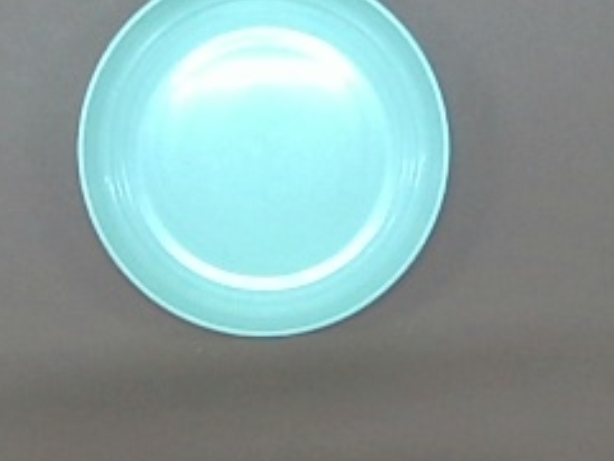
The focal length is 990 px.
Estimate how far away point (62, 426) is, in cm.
57.4
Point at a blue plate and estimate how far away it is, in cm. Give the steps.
Position in the image: (266, 136)
Edge pixels: (80, 150), (447, 150)
Size in pixels = 447 - 80 = 367 px
Physical size ≈ 19.6 cm
Distance = focal length * physical size / size in pixels = 990 * 19.6 / 367 = 52.9 cm
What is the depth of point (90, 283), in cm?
56.2
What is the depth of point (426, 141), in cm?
53.2
